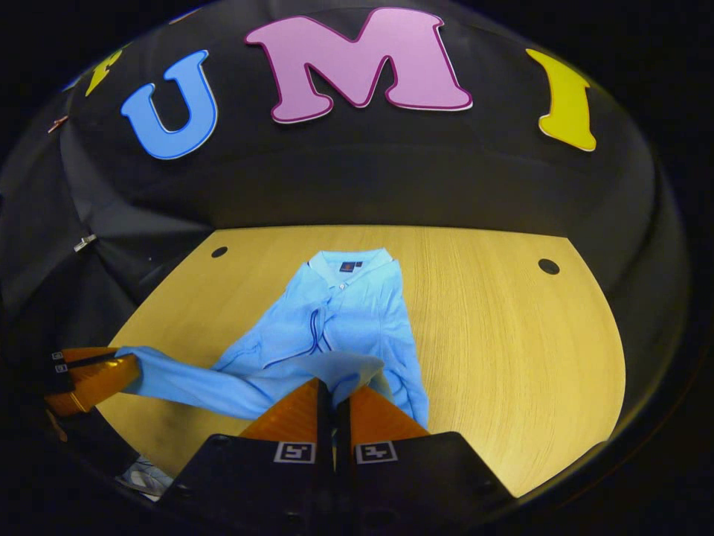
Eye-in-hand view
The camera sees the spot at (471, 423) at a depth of 20.8cm.
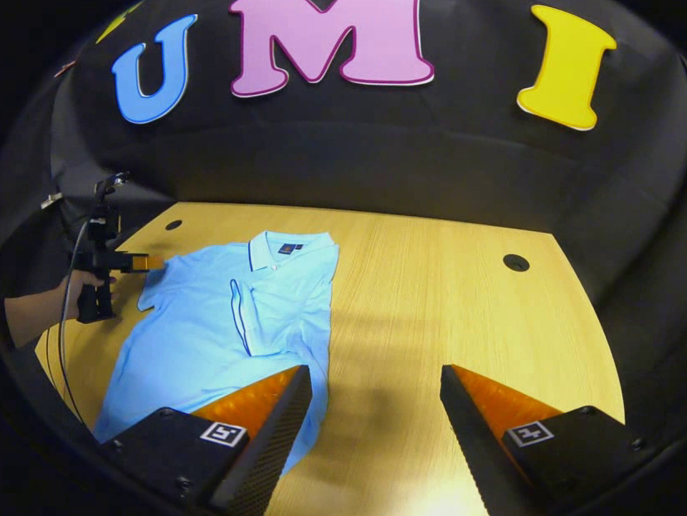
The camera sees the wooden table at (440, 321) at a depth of 34.8cm.
